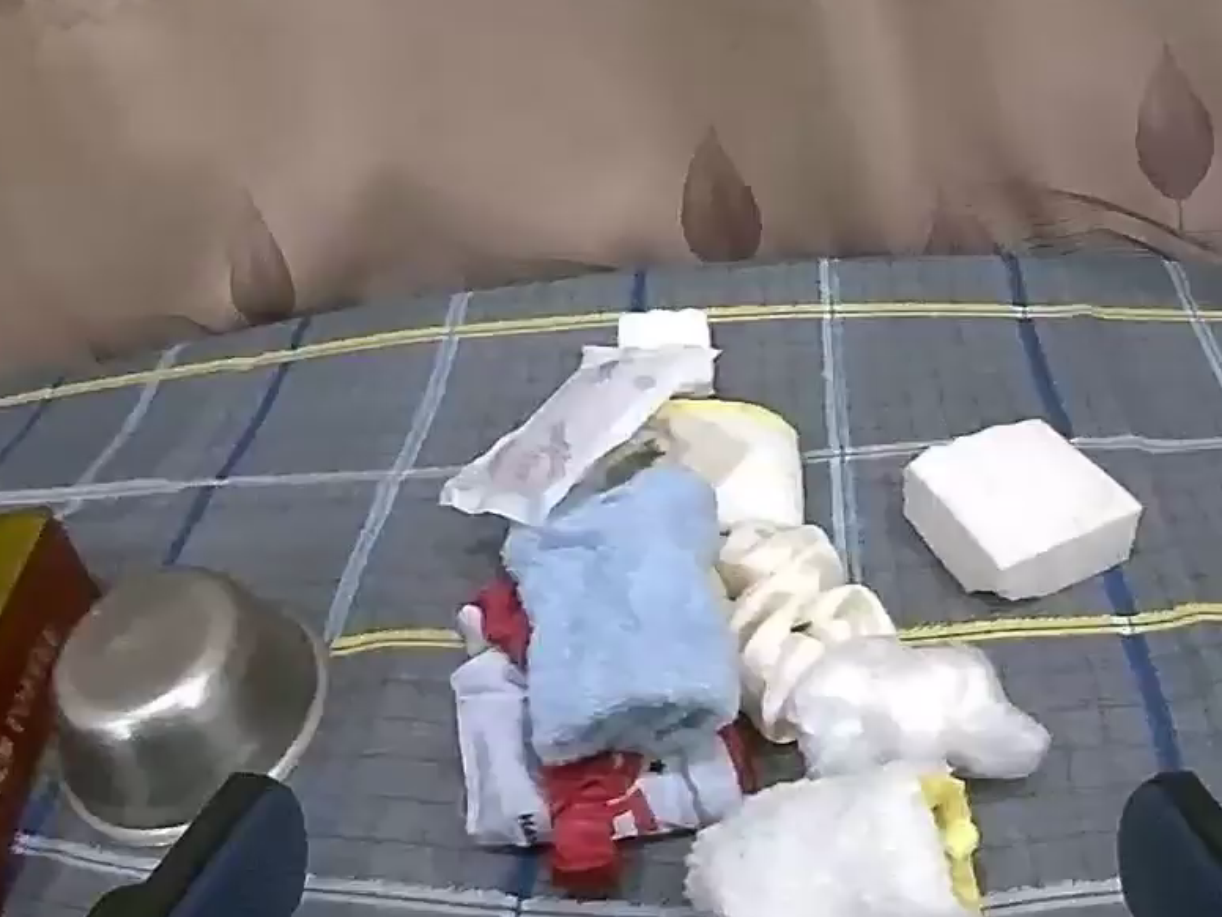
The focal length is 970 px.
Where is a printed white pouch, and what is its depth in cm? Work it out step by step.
Location: (580, 424)
Endpoints: (477, 513), (673, 347)
Apparent size = sqrt((673 - 477)**2 + (513 - 347)**2) = 257 px
Real size ~ 9.6 cm
Depth = focal length * real size / apparent size = 970 * 9.6 / 257 = 36.2 cm
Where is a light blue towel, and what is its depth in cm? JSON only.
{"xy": [627, 637], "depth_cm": 27.6}
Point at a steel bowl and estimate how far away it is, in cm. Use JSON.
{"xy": [186, 692], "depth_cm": 30.0}
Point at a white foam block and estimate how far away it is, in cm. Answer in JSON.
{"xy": [1021, 511], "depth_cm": 35.0}
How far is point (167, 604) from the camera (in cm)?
32.9
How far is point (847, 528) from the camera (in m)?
0.393
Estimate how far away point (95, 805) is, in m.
0.298
